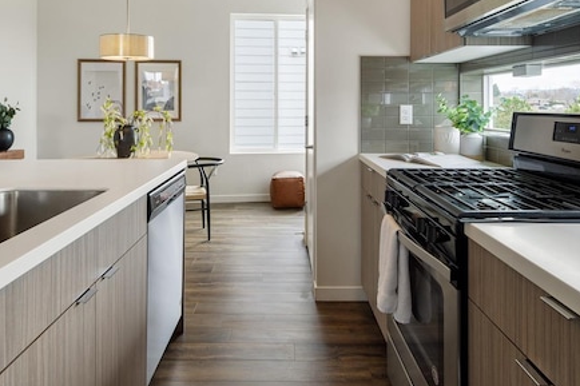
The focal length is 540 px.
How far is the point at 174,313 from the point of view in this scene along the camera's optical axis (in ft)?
8.33

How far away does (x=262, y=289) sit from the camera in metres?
3.47

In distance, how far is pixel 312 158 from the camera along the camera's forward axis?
3540mm

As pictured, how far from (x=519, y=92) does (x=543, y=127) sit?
2.40ft

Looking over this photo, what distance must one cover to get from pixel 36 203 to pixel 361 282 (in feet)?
6.67

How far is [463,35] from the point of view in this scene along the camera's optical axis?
2.31m

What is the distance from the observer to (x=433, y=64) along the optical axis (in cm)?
321

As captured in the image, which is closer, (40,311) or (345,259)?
(40,311)

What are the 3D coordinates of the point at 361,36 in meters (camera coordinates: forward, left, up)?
(3.16, -0.42, 0.92)

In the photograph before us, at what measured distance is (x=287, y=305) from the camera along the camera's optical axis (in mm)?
3171

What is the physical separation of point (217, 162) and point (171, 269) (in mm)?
2805

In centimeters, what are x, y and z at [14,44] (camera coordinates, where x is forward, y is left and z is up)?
(599, 309, 166)

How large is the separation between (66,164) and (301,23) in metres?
4.89

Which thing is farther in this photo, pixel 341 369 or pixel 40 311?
pixel 341 369

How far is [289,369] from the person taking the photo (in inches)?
92.6

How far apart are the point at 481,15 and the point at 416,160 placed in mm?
974

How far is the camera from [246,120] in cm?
682

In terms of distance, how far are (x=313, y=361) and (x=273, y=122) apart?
15.5 ft

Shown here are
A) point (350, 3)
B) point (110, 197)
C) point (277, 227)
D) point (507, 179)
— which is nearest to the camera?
point (110, 197)

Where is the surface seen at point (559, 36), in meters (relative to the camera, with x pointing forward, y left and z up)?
(2.16, -1.08, 0.63)

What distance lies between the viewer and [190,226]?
5.50 metres

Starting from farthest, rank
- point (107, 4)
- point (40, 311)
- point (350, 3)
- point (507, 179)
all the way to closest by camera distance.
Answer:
point (107, 4) > point (350, 3) > point (507, 179) > point (40, 311)

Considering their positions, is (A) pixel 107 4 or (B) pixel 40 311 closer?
(B) pixel 40 311
